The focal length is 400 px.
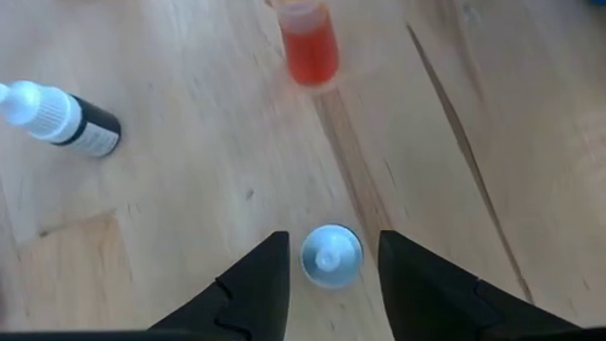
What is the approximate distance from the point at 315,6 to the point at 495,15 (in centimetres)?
8.4

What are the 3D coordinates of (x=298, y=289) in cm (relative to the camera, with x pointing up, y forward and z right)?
(-4.3, 14.2, -0.2)

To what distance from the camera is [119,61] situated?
6.49 inches

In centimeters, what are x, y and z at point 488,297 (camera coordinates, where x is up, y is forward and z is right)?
(-2.2, 6.7, 3.2)

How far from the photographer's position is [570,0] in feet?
0.48

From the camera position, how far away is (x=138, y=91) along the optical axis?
0.531 ft

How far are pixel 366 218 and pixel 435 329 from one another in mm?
72

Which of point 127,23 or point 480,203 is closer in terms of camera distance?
point 480,203

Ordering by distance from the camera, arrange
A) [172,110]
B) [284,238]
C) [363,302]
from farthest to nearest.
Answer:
[172,110] → [363,302] → [284,238]

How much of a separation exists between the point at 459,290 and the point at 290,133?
0.310 ft

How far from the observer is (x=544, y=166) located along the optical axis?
138 mm

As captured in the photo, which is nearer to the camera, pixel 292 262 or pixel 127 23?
pixel 292 262

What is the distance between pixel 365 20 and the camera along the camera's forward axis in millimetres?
155

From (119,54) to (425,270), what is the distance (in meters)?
0.15

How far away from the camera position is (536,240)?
0.442ft

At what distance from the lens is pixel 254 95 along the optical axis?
0.510ft

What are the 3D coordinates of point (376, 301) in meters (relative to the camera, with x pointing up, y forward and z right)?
(-0.046, 0.138, 0.026)

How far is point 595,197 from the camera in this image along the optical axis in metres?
0.14

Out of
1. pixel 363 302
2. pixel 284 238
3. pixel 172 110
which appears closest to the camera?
pixel 284 238

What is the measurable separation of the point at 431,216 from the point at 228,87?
9.1 centimetres

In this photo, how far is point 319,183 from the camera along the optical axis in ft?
0.48

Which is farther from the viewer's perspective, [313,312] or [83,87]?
[83,87]

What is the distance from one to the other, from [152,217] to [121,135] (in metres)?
0.04
